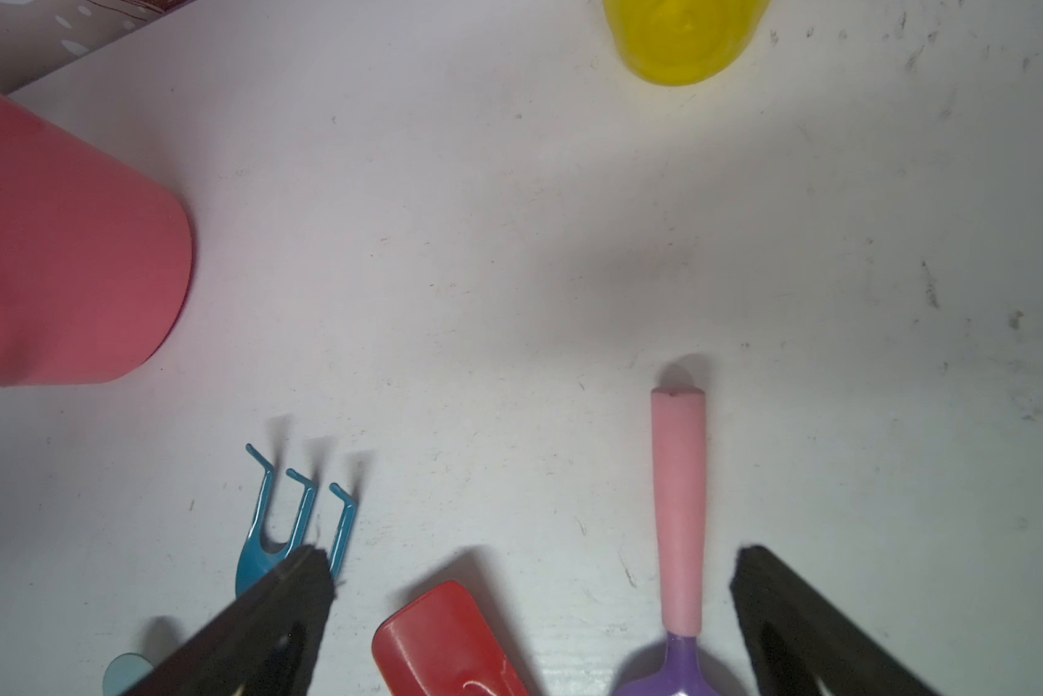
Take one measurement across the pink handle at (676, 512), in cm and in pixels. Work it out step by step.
True size ≈ 2.2 cm
Endpoints: (656, 513), (705, 511)
Size in the image = √((705 − 656)² + (513 − 511)²) = 49 px
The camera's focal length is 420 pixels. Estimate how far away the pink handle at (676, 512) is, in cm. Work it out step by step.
Distance = focal length × true size / size in the image = 420 × 2.2 / 49 = 18.9 cm
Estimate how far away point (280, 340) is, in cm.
29.1
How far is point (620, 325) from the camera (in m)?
0.231
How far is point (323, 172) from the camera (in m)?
0.306
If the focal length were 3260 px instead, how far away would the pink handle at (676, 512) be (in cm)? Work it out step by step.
Distance = focal length × true size / size in the image = 3260 × 2.2 / 49 = 146.4 cm
